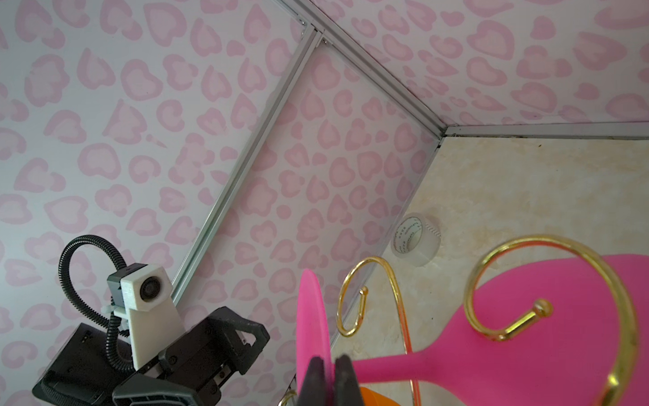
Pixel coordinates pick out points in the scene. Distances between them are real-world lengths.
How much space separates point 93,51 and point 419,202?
724mm

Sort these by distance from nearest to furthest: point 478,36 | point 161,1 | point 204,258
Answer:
point 478,36, point 161,1, point 204,258

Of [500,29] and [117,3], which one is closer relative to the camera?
[500,29]

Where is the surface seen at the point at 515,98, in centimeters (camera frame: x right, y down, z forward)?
(34.1, -17.5, 53.5)

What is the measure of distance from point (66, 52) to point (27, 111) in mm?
124

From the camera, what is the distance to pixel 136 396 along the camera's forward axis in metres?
0.223

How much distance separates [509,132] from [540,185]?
0.155m

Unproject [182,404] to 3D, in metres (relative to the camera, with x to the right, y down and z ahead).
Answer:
(-0.103, 0.137, 0.218)

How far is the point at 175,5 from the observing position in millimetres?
583

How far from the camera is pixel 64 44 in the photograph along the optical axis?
0.545m

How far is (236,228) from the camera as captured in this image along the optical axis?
0.709 m

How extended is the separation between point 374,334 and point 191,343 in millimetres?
456

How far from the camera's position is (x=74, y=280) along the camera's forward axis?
2.049 ft

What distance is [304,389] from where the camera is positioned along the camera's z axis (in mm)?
79

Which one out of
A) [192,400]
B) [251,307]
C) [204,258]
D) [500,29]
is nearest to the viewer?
[192,400]

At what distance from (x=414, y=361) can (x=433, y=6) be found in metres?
0.497

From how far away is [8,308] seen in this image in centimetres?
59.6

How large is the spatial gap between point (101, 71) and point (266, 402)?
0.833m

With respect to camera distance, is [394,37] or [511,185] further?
[394,37]

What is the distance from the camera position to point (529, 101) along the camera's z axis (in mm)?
520

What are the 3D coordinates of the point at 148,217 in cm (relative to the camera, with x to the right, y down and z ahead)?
(-37.7, 3.0, 64.6)

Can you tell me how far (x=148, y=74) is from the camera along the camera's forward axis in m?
0.593

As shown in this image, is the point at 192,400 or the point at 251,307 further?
the point at 251,307
